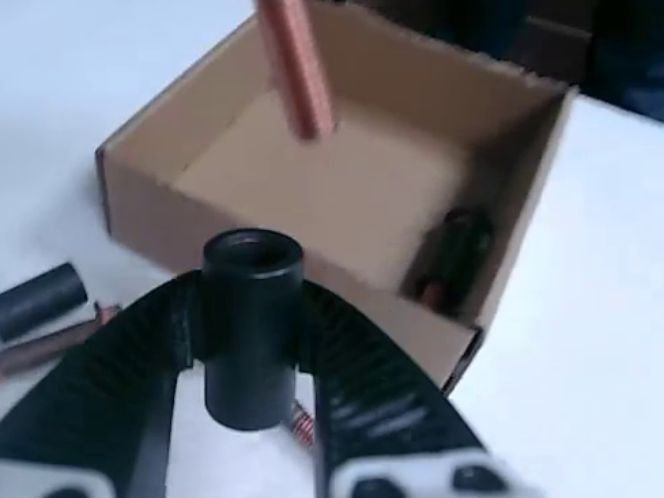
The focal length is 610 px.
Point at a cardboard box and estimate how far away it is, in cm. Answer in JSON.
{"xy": [444, 128], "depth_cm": 34.1}
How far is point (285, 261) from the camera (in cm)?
12.3
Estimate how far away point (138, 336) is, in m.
0.11
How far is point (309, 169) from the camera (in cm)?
33.3
